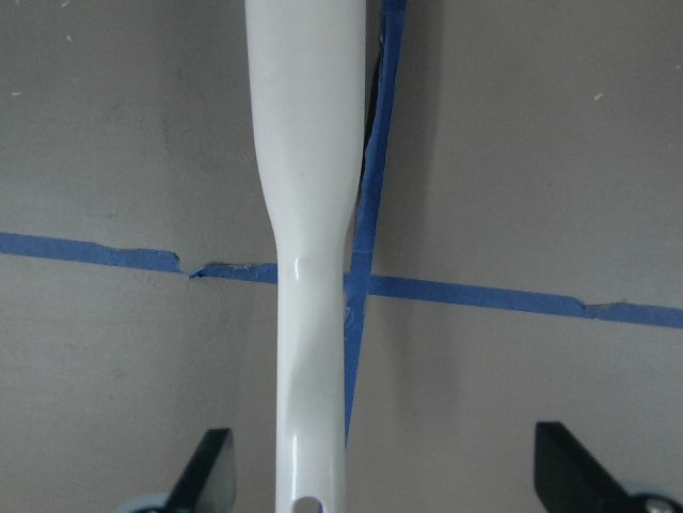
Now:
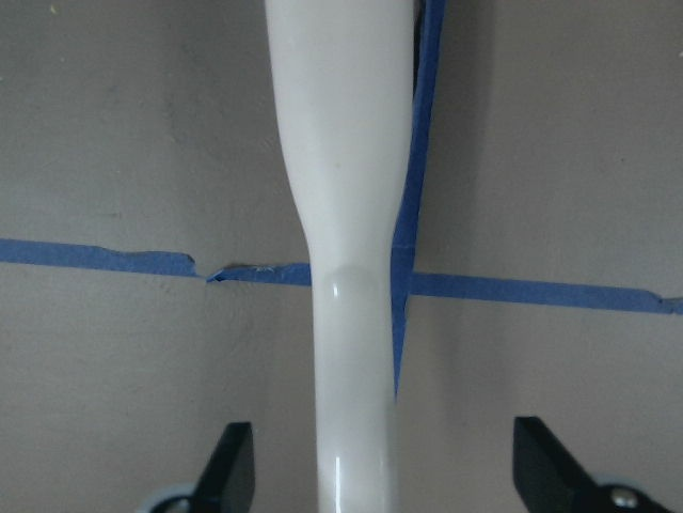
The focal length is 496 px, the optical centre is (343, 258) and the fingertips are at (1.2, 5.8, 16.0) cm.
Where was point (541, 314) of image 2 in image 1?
[482, 316]
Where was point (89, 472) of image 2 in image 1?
[71, 453]
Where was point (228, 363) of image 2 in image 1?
[205, 352]
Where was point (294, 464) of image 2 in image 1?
[261, 450]
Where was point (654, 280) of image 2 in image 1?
[578, 288]
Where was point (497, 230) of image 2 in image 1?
[443, 239]
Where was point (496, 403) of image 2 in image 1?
[443, 396]
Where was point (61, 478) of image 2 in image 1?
[45, 457]
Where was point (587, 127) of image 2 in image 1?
[519, 155]
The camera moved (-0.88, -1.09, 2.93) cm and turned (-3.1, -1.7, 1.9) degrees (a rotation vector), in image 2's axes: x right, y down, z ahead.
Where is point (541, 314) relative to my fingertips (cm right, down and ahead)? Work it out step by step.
Match in image 1: (482, 316)
Lens distortion: small
Without the rotation = (482, 316) rotated by (3.1, 1.7, -1.9) degrees = (499, 284)
Shift in x = 499 - 541 = -42 px
Pixels from centre = 499 - 343 = 156 px
Depth = (focal length * move right - pixels from centre * move ahead) / shift = (496 * (-0.88) - 156 * 2.93) / (-42) = (-436.48 - 457.08) / (-42) = -893.56 / (-42) = 21.3 cm
Right of the camera = (x - centre x) * depth / focal length = (541 - 343) * 21.3 / 496 = 8.5 cm
Down from the camera = (y - centre y) * depth / focal length = (314 - 258) * 21.3 / 496 = 2.4 cm
From the fingertips = (right, down, depth) - fingertips = (8.5, 2.4, 21.3) - (1.2, 5.8, 16.0) = (7.3, -3.4, 5.3) cm
Would closing now pinch that exact spot? no
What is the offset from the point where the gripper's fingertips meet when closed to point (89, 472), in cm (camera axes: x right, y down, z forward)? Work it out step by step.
Match in image 1: (71, 453)
Lens distortion: small
Without the rotation = (71, 453) rotated by (3.1, 1.7, -1.9) degrees = (101, 428)
Shift in y = 428 - 472 = -44 px
Pixels from centre = 428 - 258 = 170 px
Depth = (focal length * move down - pixels from centre * move ahead) / shift = (496 * (-1.09) - 170 * 2.93) / (-44) = (-540.64 - 498.1) / (-44) = -1038.74 / (-44) = 23.6 cm
Right of the camera = (x - centre x) * depth / focal length = (89 - 343) * 23.6 / 496 = -12.1 cm
Down from the camera = (y - centre y) * depth / focal length = (472 - 258) * 23.6 / 496 = 10.2 cm
From the fingertips = (right, down, depth) - fingertips = (-12.1, 10.2, 23.6) - (1.2, 5.8, 16.0) = (-13.3, 4.4, 7.6) cm
Would closing now pinch that exact spot? no
